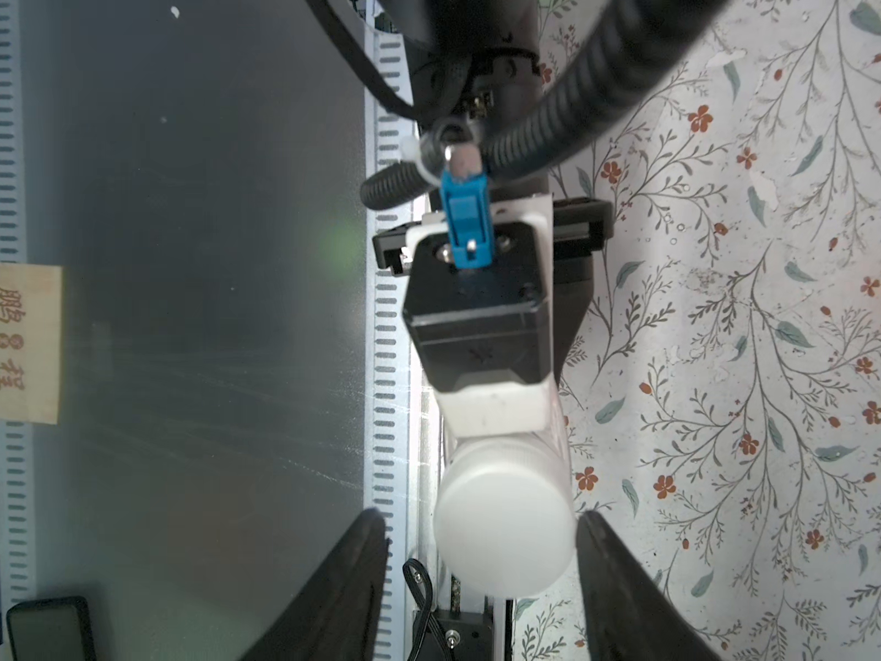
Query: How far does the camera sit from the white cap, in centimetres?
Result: 9.7
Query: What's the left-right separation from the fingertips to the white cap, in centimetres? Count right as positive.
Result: 0.6
